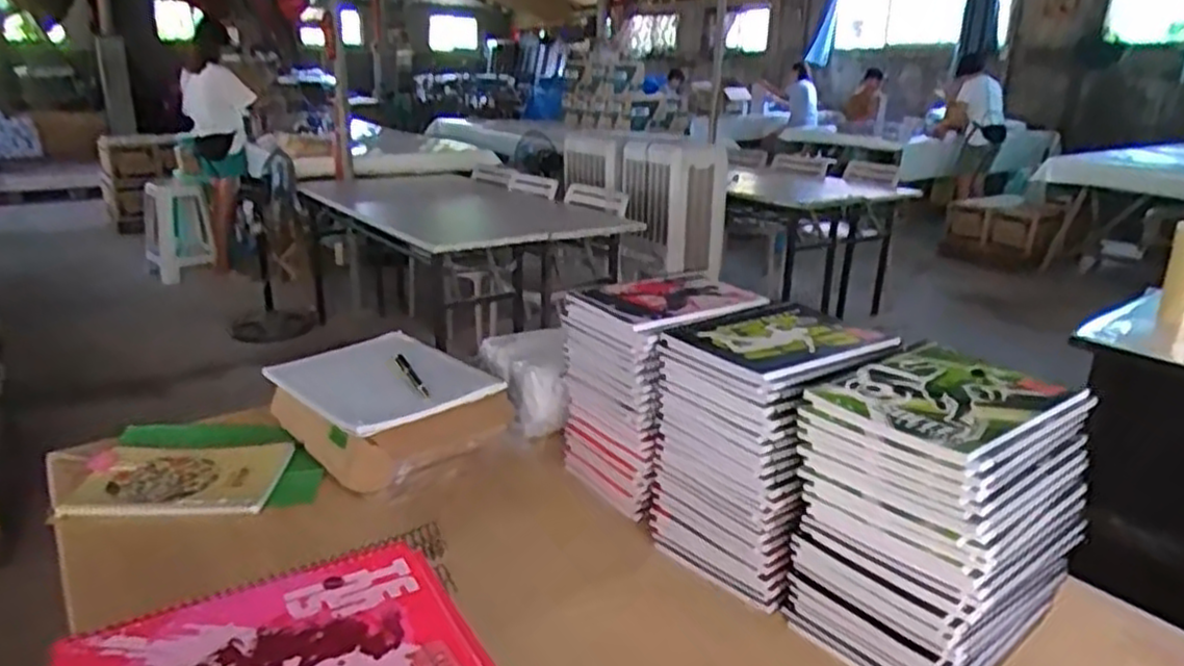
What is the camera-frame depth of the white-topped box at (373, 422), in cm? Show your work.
Edge pixels: (296, 440), (504, 380)
Physical span parallel to the image plane ≈ 29.2 cm
Apparent span = √((504 - 296)² + (440 - 380)²) = 216 px
Focal length ≈ 770 px
Distance = focal length × physical span / apparent span = 770 × 29.2 / 216 = 104.1 cm
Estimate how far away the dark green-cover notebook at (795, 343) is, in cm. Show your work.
Edge pixels: (663, 351), (900, 337)
Physical span parallel to the image plane ≈ 24.5 cm
Apparent span = √((900 - 663)² + (351 - 337)²) = 237 px
Distance = focal length × physical span / apparent span = 770 × 24.5 / 237 = 79.6 cm
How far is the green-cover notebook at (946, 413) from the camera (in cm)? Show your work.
Edge pixels: (805, 398), (1090, 396)
Physical span parallel to the image plane ≈ 24.4 cm
Apparent span = √((1090 - 805)² + (398 - 396)²) = 285 px
Distance = focal length × physical span / apparent span = 770 × 24.4 / 285 = 65.9 cm
